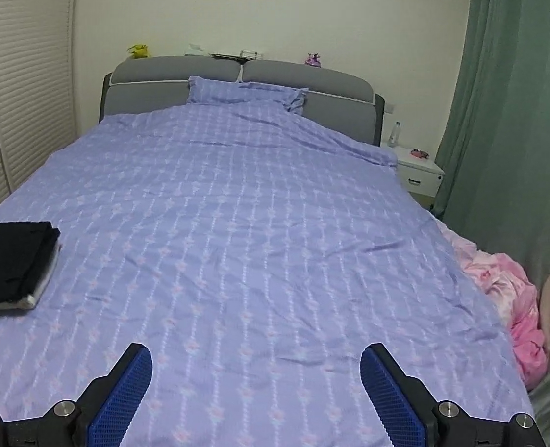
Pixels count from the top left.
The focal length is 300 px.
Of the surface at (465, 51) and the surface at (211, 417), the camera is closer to the surface at (211, 417).
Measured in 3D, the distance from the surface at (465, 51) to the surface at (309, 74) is 1.25 meters.
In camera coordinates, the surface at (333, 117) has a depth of 1.80 meters.
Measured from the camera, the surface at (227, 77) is 1.76 meters away.
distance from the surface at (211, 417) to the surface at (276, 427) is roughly 0.11 meters
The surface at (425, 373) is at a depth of 0.52 meters.
